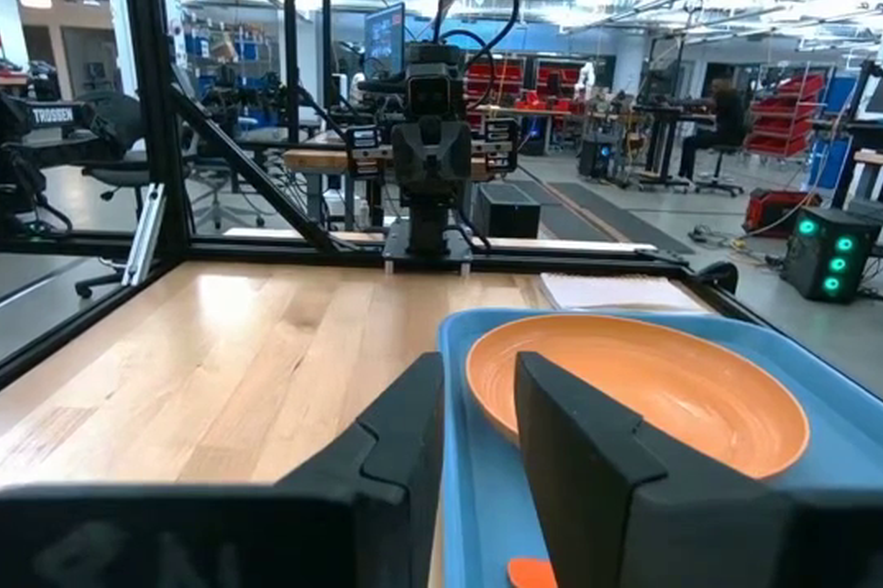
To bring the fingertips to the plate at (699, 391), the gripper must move 218 millimetres to the right, 180 millimetres down and 294 millimetres forward.
